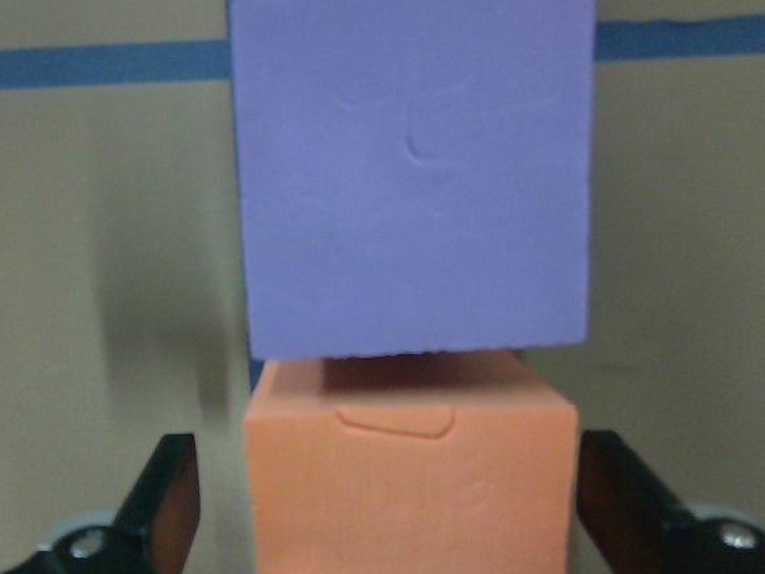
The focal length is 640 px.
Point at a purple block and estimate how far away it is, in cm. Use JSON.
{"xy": [414, 118], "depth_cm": 10.3}
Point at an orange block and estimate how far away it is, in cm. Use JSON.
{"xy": [410, 476], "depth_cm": 11.4}
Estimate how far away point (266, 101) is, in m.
0.103
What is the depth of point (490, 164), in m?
0.104
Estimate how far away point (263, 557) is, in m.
0.116
